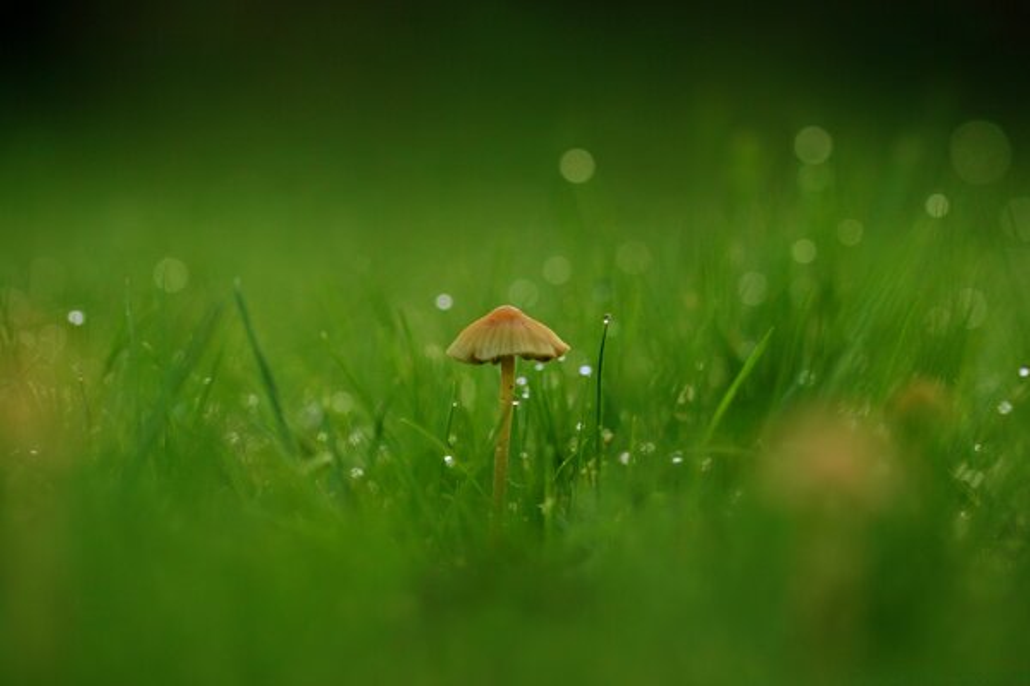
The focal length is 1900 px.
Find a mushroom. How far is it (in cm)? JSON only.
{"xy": [503, 350], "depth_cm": 35.6}
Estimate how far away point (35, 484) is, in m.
0.34
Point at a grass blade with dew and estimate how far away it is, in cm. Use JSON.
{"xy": [599, 402], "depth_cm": 36.9}
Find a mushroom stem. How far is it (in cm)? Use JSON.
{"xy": [503, 436], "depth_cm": 35.1}
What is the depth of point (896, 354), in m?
0.38
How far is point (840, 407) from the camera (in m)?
0.38
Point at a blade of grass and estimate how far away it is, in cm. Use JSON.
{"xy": [266, 376], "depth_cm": 37.0}
